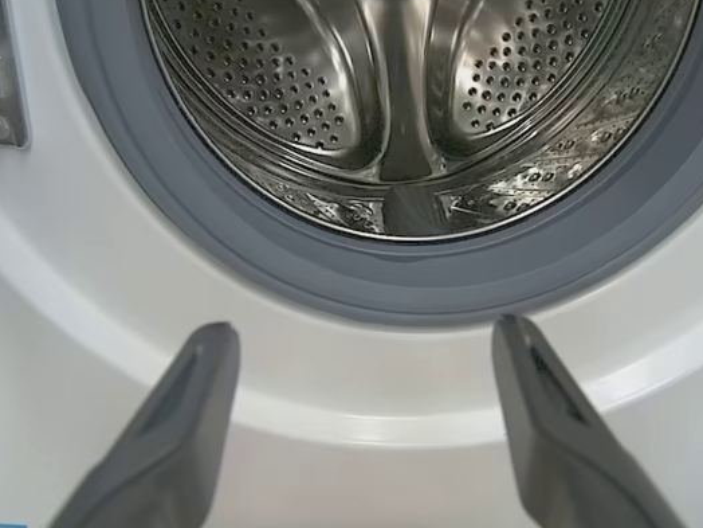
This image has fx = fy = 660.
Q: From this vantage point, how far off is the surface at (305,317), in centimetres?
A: 35.9 centimetres
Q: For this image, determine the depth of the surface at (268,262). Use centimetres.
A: 33.9 centimetres
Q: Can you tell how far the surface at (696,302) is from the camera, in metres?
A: 0.353 metres
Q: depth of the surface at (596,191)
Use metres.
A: 0.347 metres
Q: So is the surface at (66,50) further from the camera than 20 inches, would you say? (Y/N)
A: N
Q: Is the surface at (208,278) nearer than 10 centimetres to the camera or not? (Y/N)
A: N
